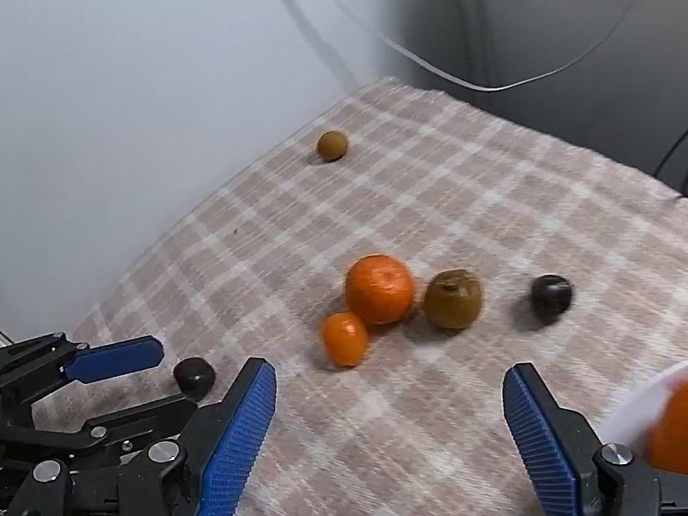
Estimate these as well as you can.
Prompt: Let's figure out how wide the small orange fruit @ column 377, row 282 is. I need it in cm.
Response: About 3.7cm

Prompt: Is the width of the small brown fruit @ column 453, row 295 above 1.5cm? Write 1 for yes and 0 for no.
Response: 1

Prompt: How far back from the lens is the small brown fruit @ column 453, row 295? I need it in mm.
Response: About 216mm

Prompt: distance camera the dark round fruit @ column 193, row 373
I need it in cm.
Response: About 22.2cm

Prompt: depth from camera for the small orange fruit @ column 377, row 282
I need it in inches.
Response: About 8.9in

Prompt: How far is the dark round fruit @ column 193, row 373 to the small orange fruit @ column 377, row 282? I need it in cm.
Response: About 11.9cm

